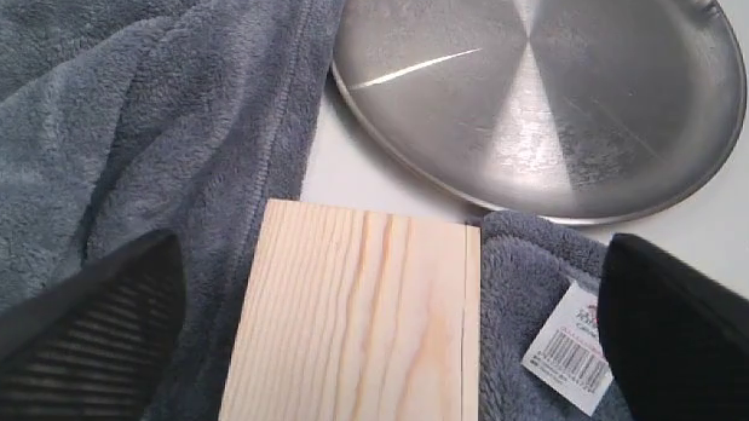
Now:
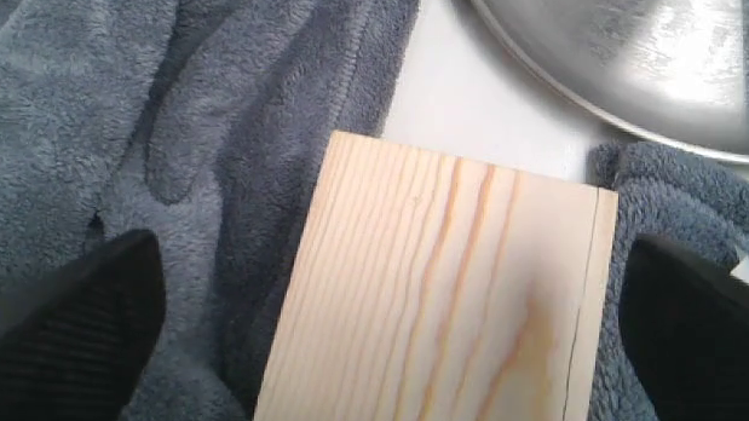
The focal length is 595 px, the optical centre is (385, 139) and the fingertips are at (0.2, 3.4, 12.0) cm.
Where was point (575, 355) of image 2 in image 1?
[464, 345]
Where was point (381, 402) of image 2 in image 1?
[323, 401]
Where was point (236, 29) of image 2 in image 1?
[167, 144]
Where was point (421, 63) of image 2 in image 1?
[322, 168]
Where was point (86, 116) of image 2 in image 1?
[39, 215]
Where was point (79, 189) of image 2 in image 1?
[29, 279]
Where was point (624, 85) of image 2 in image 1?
[479, 176]
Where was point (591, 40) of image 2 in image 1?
[450, 146]
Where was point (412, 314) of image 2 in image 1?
[342, 329]
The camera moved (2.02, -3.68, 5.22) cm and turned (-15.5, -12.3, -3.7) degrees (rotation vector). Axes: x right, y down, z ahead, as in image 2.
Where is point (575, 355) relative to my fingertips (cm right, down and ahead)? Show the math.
Match in image 1: (464, 345)
Lens distortion: small
Corrected for the turn = (464, 345) rotated by (15.5, 12.3, 3.7) degrees = (584, 190)
Disparity in y = 190 − 355 = -165 px
Pixels from centre = 190 − 139 = 51 px
Depth = (focal length × move down − pixels from centre × move ahead) ÷ disparity = (595 × (-3.68) − 51 × 5.22) ÷ (-165) = (-2189.6 − 266.22) ÷ (-165) = -2455.82 ÷ (-165) = 14.9 cm
Right of the camera = (x − centre x) × depth ÷ focal length = (575 − 385) × 14.9 ÷ 595 = 4.8 cm
Down from the camera = (y − centre y) × depth ÷ focal length = (355 − 139) × 14.9 ÷ 595 = 5.4 cm
Offset = (right, down, depth) − fingertips = (4.8, 5.4, 14.9) − (0.2, 3.4, 12.0) = (4.6, 2.0, 2.9) cm
Between the fingers? no
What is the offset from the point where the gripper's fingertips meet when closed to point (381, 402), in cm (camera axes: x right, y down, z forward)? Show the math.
Match in image 1: (323, 401)
Lens distortion: small
Corrected for the turn = (323, 401) rotated by (15.5, 12.3, 3.7) degrees = (441, 225)
Disparity in y = 225 − 402 = -177 px
Pixels from centre = 225 − 139 = 86 px
Depth = (focal length × move down − pixels from centre × move ahead) ÷ disparity = (595 × (-3.68) − 86 × 5.22) ÷ (-177) = (-2189.6 − 448.92) ÷ (-177) = -2638.52 ÷ (-177) = 14.9 cm
Right of the camera = (x − centre x) × depth ÷ focal length = (381 − 385) × 14.9 ÷ 595 = -0.1 cm
Down from the camera = (y − centre y) × depth ÷ focal length = (402 − 139) × 14.9 ÷ 595 = 6.6 cm
Offset = (right, down, depth) − fingertips = (-0.1, 6.6, 14.9) − (0.2, 3.4, 12.0) = (-0.3, 3.2, 2.9) cm
Between the fingers? no
